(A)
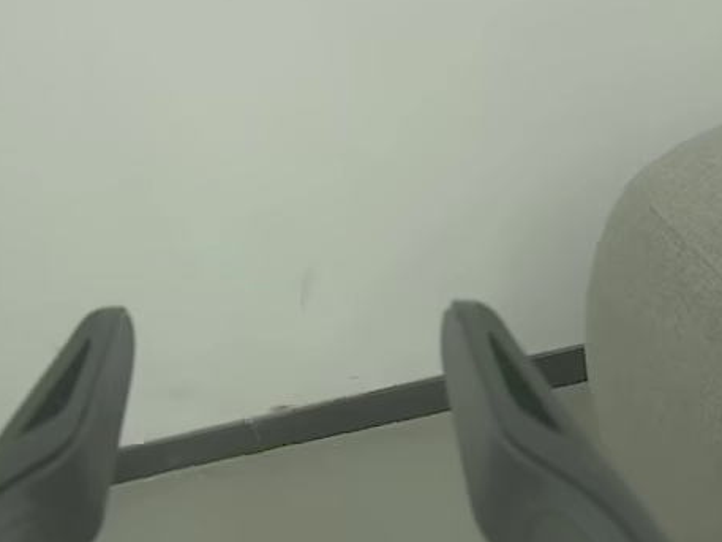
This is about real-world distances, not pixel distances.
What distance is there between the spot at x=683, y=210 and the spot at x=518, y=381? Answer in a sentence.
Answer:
Between the spot at x=683, y=210 and the spot at x=518, y=381, the distance is 42.0 cm.
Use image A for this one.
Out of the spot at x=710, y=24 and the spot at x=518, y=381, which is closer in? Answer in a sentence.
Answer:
In the depth comparison of the spot at x=710, y=24 and the spot at x=518, y=381, the closer one is the spot at x=518, y=381.
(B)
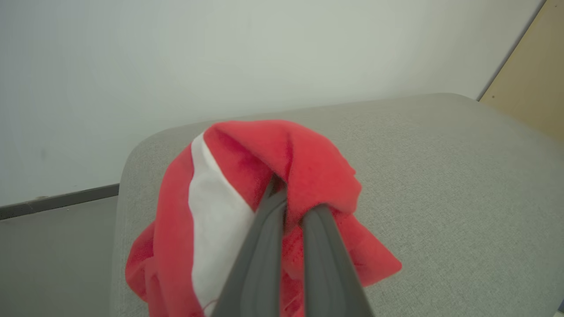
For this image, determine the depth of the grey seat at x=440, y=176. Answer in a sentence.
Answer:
Along the camera's viewing axis, the grey seat at x=440, y=176 is 37.3 cm out.
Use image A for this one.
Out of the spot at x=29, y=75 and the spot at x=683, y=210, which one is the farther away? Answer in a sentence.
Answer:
Comparing the spot at x=683, y=210 and the spot at x=29, y=75, the more distant object is the spot at x=29, y=75.
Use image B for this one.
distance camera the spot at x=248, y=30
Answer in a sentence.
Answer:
The spot at x=248, y=30 has a depth from the camera of 51.2 cm.
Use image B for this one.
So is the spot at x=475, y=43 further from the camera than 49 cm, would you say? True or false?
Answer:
True.
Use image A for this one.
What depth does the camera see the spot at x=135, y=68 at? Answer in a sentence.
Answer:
Along the camera's viewing axis, the spot at x=135, y=68 is 70.7 cm out.
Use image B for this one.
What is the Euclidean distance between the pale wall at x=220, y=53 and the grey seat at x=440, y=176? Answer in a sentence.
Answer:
In the real scene, the pale wall at x=220, y=53 and the grey seat at x=440, y=176 are separated by 54.0 cm, point to point.
